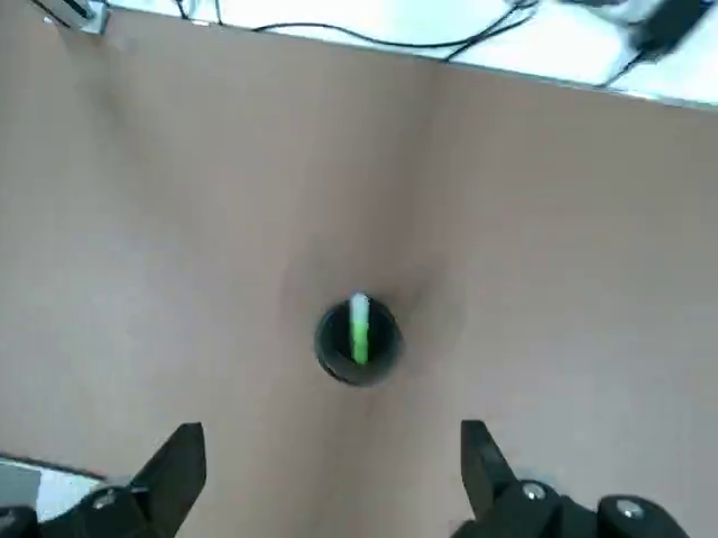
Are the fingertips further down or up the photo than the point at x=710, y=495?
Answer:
Up
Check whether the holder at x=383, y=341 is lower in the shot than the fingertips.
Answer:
No
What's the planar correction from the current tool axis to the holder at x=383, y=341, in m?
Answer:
Right 0.033 m; down 0.064 m
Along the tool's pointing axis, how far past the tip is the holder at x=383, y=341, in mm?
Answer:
331 mm
